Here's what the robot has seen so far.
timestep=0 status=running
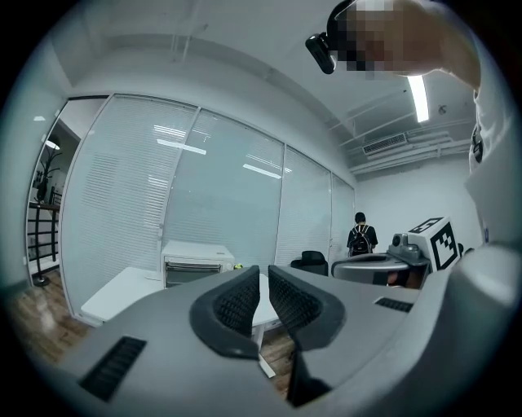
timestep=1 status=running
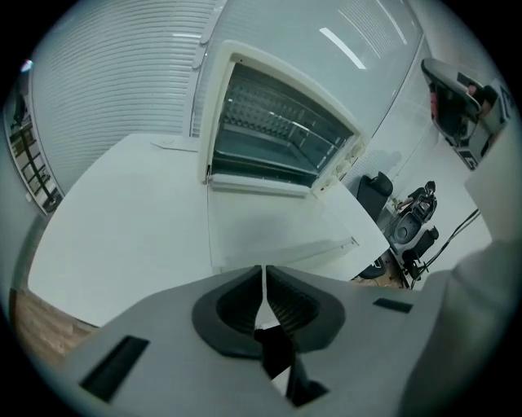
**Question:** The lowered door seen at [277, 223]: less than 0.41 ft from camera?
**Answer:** nope

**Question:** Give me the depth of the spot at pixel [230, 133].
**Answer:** ~1.1 ft

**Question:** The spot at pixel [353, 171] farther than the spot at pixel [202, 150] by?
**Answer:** ~2.0 ft

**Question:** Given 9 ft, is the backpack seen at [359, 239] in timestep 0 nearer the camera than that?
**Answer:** yep

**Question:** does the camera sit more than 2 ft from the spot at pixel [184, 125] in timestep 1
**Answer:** nope

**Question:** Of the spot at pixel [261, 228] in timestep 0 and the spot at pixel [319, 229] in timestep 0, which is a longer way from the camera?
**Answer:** the spot at pixel [319, 229] in timestep 0

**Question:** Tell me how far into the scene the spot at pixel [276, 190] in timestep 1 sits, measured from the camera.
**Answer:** ~1.1 ft

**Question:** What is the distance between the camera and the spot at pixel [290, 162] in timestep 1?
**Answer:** ~1.1 ft

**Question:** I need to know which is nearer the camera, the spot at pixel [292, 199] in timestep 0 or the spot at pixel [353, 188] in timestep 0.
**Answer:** the spot at pixel [292, 199] in timestep 0

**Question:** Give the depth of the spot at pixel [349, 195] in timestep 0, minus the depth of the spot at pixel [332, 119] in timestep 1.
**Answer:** 6.7 ft

